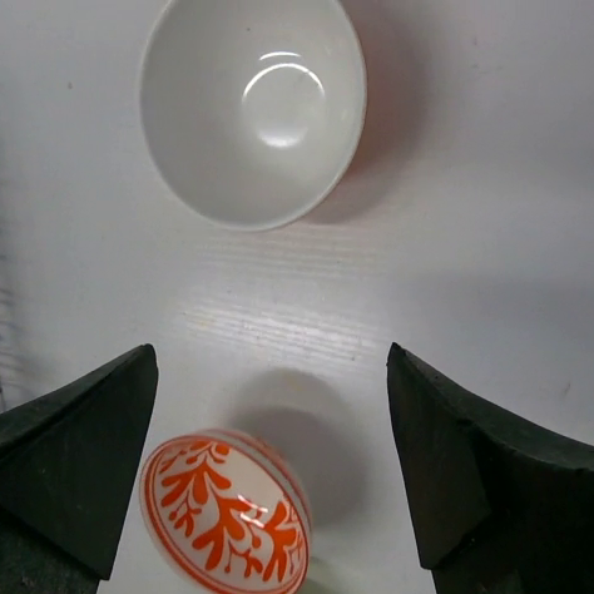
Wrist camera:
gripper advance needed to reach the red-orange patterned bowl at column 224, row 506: 23 millimetres
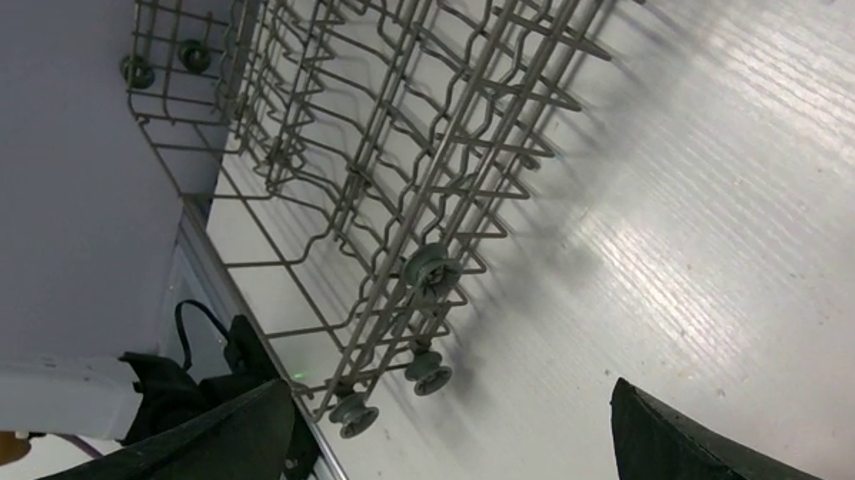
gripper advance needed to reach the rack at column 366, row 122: 327 millimetres
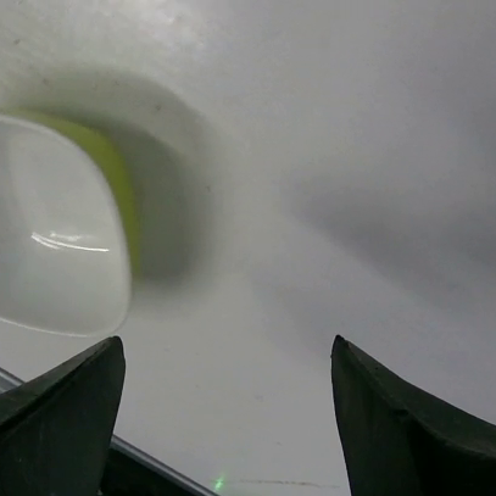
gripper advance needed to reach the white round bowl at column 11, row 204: 100 millimetres
